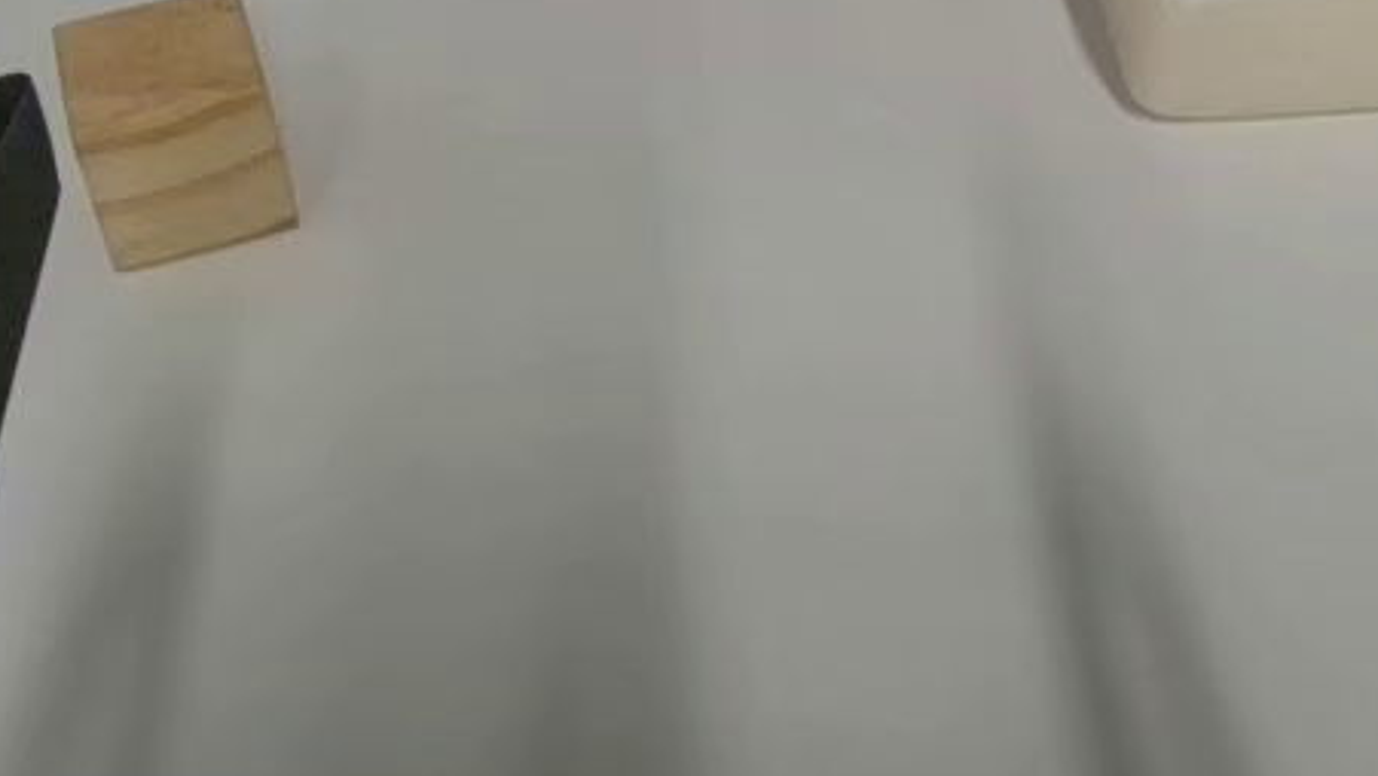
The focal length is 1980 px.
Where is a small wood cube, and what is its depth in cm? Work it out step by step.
Pixel: (172, 142)
Edge pixels: (140, 9), (205, 247)
Span in pixels = √((205 - 140)² + (247 - 9)²) = 247 px
True span ≈ 3.2 cm
Depth = focal length × true span / span in pixels = 1980 × 3.2 / 247 = 25.7 cm
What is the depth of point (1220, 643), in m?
0.21
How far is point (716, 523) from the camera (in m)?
0.22
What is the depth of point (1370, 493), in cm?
22.2
